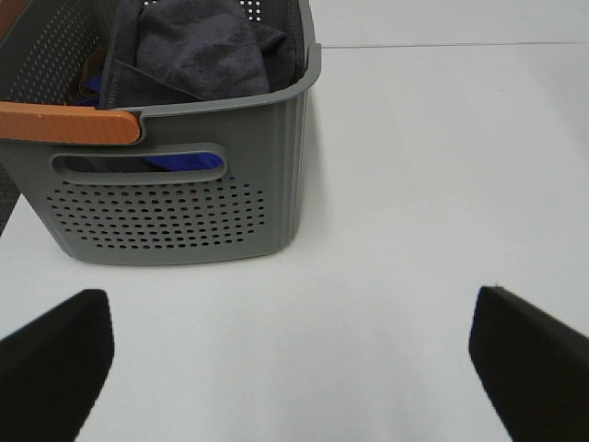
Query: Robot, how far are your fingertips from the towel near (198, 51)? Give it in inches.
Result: Something like 16.7 inches.
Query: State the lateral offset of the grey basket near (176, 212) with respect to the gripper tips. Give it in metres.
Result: Roughly 0.090 metres left.
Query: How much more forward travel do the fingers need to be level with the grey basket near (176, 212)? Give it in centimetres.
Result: Approximately 23.7 centimetres.
